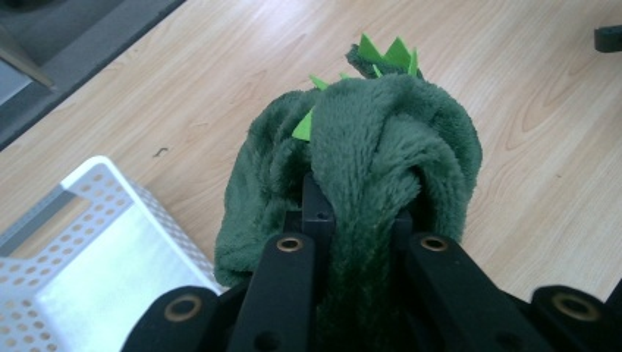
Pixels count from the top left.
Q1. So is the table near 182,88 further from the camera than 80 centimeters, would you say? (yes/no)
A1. No

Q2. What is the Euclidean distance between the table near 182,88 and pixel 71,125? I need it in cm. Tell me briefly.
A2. The distance from the table near 182,88 to pixel 71,125 is 15.4 centimeters.

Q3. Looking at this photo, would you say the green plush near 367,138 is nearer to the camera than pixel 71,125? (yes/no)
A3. Yes

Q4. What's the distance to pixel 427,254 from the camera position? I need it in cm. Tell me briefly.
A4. In camera coordinates, pixel 427,254 has a depth of 7.0 centimeters.

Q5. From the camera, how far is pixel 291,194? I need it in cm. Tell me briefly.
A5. The distance from the camera to pixel 291,194 is 11.7 centimeters.

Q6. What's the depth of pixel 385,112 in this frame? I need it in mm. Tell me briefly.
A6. The range from the camera to pixel 385,112 is 82 millimeters.

